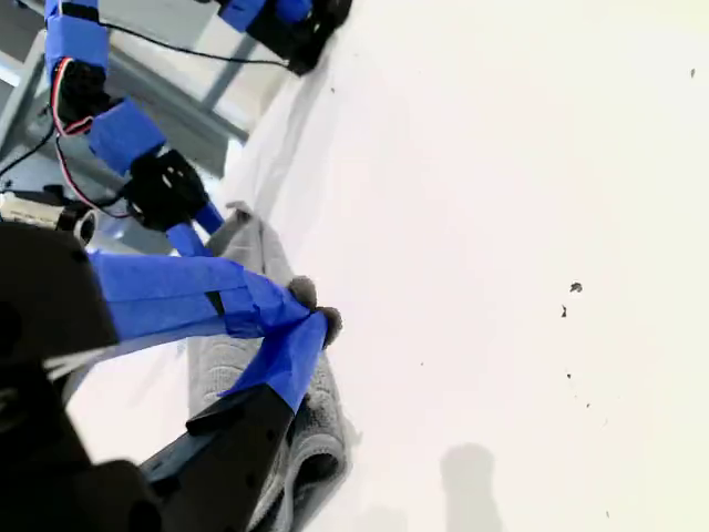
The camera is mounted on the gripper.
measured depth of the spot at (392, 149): 0.340 m.
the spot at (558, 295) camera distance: 0.172 m.
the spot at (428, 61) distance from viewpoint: 0.365 m.
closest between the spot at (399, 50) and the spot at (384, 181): The spot at (384, 181).
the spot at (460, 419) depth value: 0.179 m.
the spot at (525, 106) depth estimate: 0.242 m.
